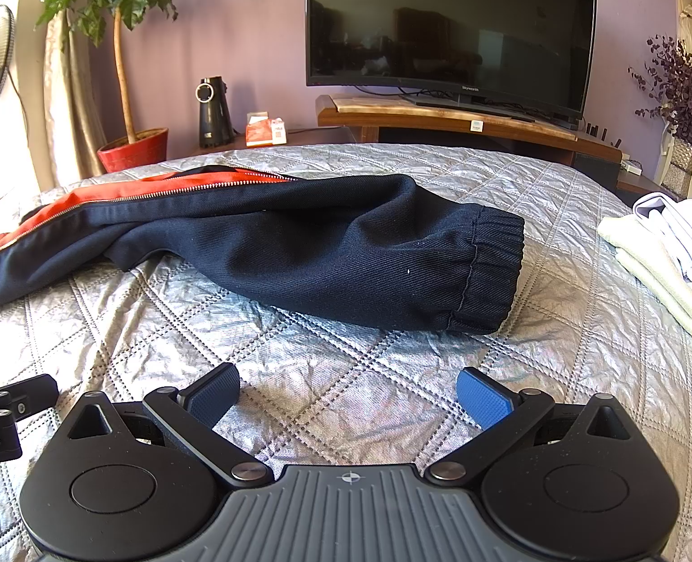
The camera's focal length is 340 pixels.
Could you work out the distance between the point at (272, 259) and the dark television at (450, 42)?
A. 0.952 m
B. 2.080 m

A

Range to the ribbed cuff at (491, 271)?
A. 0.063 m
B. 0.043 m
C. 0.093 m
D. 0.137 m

D

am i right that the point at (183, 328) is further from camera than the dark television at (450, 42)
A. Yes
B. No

B

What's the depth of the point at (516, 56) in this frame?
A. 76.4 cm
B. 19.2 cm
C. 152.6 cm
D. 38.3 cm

A

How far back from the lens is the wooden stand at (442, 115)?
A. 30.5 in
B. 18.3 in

A

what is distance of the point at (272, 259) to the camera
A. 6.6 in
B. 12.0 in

A

